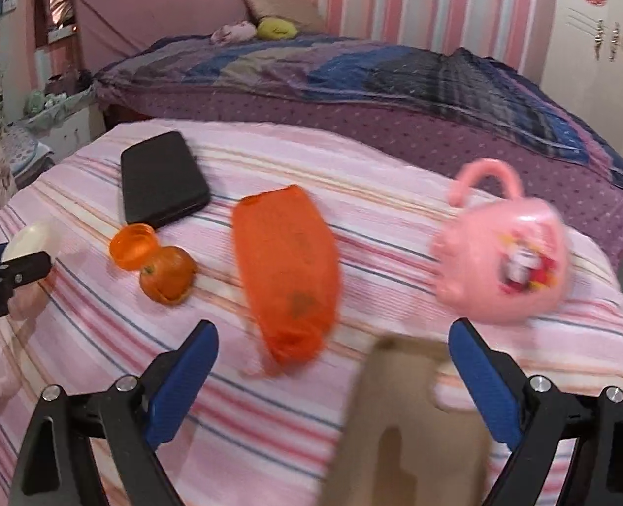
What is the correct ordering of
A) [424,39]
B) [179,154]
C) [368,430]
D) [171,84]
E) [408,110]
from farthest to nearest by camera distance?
[424,39] → [171,84] → [408,110] → [179,154] → [368,430]

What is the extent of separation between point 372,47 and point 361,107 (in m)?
0.997

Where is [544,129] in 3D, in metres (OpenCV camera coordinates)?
(0.568, -0.296, 0.535)

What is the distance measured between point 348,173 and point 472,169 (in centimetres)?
12.2

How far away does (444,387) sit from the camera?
142 millimetres

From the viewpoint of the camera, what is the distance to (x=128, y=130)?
1.251 feet

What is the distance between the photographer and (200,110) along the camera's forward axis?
85.0 cm

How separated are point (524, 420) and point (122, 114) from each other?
1.457 meters

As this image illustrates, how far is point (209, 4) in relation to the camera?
1460mm

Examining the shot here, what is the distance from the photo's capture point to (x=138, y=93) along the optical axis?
35.99 inches

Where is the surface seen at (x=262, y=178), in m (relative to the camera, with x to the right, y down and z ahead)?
(-0.045, -0.066, 0.266)

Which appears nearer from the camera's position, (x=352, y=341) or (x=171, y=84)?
(x=352, y=341)

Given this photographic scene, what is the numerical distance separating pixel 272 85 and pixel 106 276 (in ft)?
2.325

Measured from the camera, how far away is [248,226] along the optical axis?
0.688ft

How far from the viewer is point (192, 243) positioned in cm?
21.9

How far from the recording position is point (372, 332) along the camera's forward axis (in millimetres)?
170

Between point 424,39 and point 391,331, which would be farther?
point 424,39

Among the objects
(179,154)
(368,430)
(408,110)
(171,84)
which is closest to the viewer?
(368,430)

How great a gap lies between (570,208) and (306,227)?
2.370 feet

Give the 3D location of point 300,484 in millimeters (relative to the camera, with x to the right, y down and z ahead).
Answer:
(-7, 104, 108)

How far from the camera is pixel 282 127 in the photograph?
0.308 metres

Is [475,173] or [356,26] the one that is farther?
[356,26]

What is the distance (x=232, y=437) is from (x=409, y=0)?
279.7 cm
